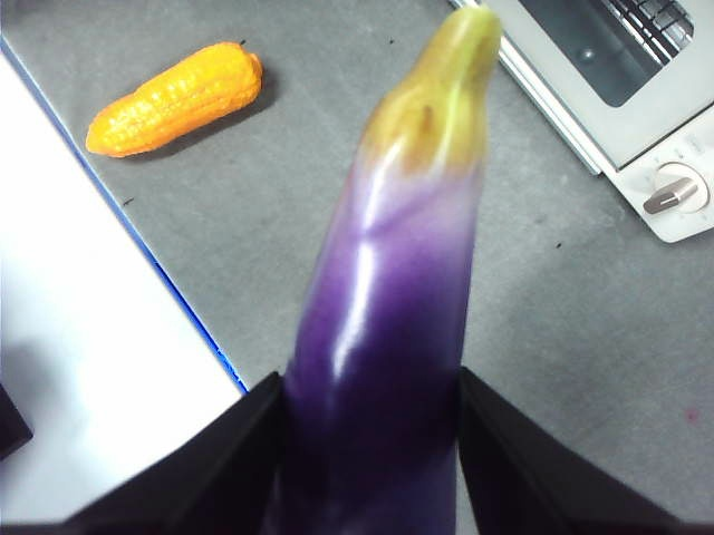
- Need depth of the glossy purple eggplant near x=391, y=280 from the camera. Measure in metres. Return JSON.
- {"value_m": 0.098}
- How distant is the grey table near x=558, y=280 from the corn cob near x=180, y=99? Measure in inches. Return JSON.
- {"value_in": 12.2}
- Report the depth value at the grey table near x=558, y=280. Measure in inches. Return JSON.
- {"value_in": 15.4}
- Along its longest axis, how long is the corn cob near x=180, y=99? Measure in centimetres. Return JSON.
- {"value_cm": 14.1}
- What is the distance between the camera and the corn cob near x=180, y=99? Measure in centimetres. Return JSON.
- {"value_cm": 35.9}
